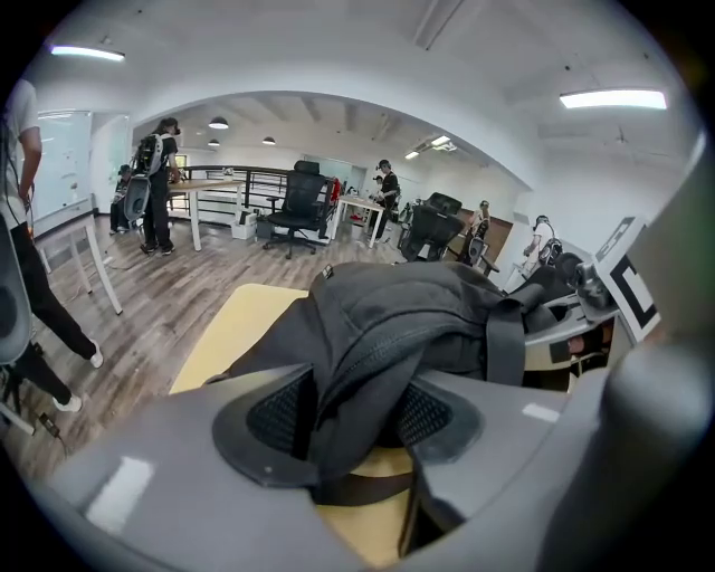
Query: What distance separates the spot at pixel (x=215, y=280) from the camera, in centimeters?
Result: 126.1
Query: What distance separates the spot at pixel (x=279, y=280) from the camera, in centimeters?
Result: 151.4
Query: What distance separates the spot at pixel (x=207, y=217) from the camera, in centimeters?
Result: 223.3
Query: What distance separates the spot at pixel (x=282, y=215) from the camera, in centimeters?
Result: 191.6
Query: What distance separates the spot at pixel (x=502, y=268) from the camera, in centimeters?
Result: 294.0
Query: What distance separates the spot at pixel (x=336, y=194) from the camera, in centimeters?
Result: 268.8
